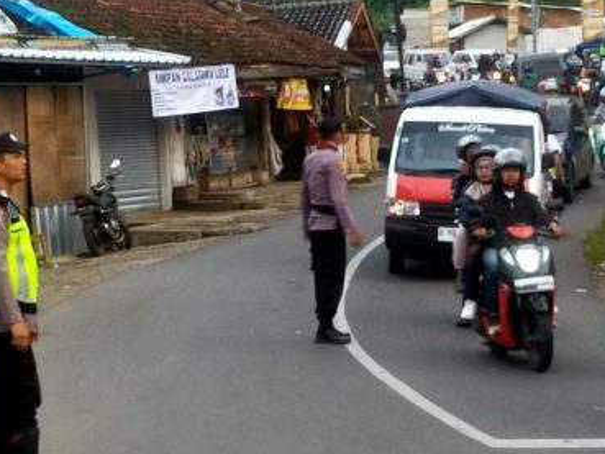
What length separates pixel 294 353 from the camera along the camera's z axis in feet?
47.0

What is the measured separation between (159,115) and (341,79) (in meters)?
9.94

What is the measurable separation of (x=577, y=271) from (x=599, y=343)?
20.0ft

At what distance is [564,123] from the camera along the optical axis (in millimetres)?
31271

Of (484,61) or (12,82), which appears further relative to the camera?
(484,61)

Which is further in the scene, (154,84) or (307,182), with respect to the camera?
(154,84)

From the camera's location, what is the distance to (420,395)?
11974 millimetres

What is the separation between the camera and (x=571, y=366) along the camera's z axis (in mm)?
13643

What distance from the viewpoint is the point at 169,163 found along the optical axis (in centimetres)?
3213

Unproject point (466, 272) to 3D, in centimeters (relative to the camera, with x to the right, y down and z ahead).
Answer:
(150, 42, 1493)

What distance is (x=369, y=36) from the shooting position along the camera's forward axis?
49.6 m

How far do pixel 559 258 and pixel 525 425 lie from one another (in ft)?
38.9

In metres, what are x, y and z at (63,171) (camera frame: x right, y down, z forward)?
(-4.05, -0.94, 27.70)

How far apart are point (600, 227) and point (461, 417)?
1482 centimetres

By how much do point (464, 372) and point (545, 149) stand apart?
889cm

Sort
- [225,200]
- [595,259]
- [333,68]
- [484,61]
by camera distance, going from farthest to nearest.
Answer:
[484,61] → [333,68] → [225,200] → [595,259]

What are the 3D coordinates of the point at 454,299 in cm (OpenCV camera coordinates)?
(173, 82, 1854)

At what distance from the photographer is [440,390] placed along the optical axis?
12.3 metres

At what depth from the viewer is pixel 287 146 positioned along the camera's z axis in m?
38.9

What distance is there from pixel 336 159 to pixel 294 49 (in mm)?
23198

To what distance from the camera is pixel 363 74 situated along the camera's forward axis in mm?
45518

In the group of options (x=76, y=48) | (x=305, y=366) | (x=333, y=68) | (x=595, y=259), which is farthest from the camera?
(x=333, y=68)

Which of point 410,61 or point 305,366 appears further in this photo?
point 410,61
